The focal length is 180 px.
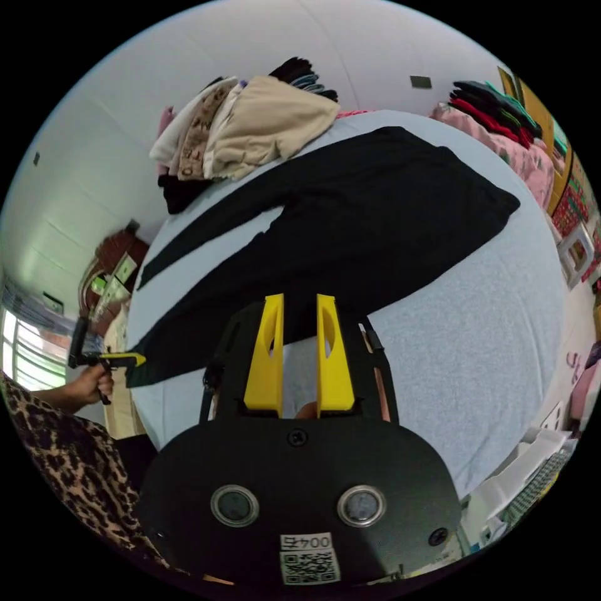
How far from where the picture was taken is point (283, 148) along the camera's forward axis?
49.8 cm
